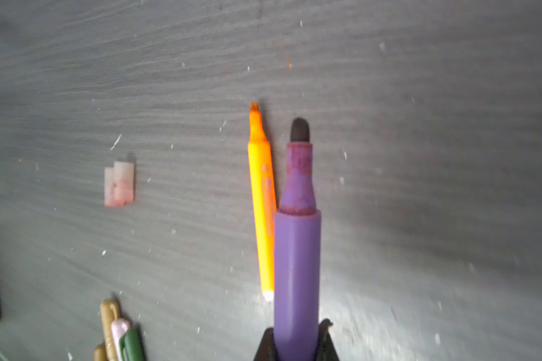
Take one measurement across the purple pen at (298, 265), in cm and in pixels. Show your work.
Real size: about 1.3 cm
Edge pixels: (275, 265), (319, 266)
Size in pixels = sqrt((319 - 275)^2 + (266 - 265)^2) = 44 px
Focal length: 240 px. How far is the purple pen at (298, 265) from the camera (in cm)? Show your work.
Distance = focal length * real size / size in pixels = 240 * 1.3 / 44 = 7.1 cm
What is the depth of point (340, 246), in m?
0.148
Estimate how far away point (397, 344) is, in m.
0.138
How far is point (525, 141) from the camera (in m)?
0.108
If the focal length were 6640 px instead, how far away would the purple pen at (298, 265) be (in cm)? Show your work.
Distance = focal length * real size / size in pixels = 6640 * 1.3 / 44 = 196.2 cm
